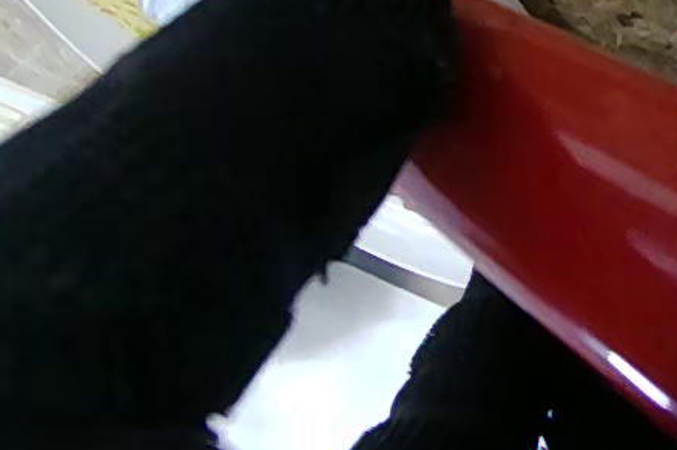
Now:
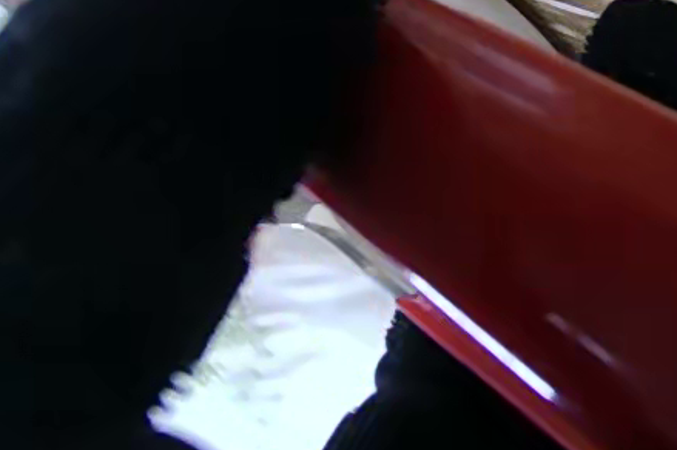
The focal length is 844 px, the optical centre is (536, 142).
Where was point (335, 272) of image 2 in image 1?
hidden
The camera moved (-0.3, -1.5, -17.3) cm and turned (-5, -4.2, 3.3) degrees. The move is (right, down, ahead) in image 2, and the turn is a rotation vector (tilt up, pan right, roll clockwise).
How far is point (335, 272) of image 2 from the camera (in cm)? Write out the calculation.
Same point in image 1: hidden, so can't triangulate
Depth ≈ 78.5 cm
